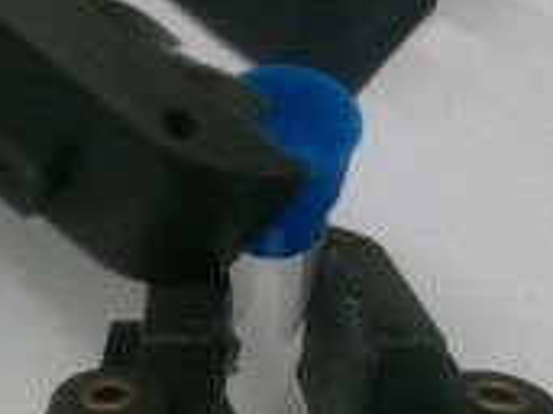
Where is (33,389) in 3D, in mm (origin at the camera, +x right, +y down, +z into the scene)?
(-78, 59, 214)

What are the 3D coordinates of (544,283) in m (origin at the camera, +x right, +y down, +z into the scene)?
(0.093, 0.027, 0.257)

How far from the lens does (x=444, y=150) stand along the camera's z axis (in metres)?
0.294

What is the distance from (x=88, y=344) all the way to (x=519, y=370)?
0.461 ft

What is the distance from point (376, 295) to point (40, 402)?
0.161 meters

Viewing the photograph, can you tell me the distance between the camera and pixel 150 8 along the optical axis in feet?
1.113

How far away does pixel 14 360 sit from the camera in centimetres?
22.0

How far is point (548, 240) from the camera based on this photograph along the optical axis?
0.883ft

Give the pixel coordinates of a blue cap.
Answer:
(318,189)

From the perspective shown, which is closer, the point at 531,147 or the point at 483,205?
the point at 483,205

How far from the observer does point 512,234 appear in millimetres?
270

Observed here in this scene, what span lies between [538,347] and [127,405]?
0.204 m

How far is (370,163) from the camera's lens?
287mm

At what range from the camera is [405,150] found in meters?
0.293

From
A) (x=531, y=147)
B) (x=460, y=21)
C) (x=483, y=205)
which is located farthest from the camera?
(x=460, y=21)

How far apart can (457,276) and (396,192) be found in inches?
1.64

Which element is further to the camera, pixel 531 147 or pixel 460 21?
pixel 460 21

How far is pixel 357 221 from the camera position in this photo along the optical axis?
0.883 feet
